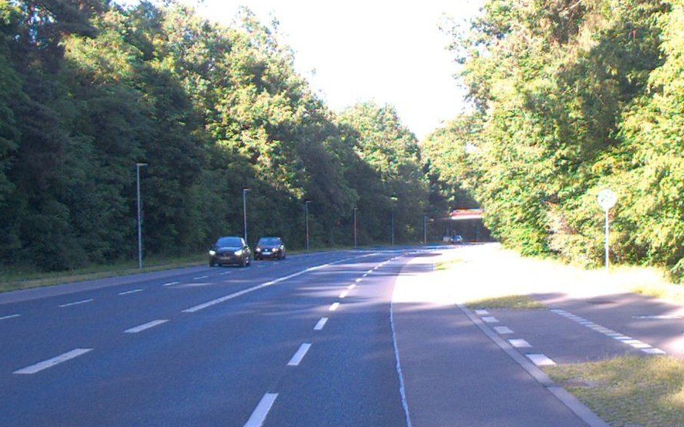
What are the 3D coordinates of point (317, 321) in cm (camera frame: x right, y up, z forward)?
(-45, -189, 2263)

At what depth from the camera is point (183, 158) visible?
75030mm

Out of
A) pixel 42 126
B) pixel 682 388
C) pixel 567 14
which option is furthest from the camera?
pixel 42 126

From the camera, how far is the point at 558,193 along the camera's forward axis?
51097 millimetres

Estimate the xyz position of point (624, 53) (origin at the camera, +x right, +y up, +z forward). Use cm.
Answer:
(1215, 656, 5263)

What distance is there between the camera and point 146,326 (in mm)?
21092

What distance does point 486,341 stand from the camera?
19.0 meters

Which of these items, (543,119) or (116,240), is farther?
(116,240)

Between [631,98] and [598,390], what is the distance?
4049cm

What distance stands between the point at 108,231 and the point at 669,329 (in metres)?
49.7

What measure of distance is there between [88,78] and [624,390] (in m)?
64.5

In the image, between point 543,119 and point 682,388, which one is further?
point 543,119

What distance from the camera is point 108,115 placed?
69.8m

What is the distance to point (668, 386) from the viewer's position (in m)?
12.6

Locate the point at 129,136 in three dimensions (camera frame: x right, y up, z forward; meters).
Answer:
(-11.98, 4.13, 70.04)

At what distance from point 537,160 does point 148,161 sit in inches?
1223

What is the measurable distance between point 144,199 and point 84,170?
15920 mm

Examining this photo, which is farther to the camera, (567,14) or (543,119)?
(543,119)

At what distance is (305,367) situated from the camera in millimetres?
14659

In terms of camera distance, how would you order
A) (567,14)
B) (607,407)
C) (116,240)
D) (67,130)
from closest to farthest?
(607,407) → (567,14) → (67,130) → (116,240)

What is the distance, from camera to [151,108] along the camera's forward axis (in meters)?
70.8

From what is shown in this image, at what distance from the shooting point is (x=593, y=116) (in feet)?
168

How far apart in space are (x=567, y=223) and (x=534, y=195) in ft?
14.6
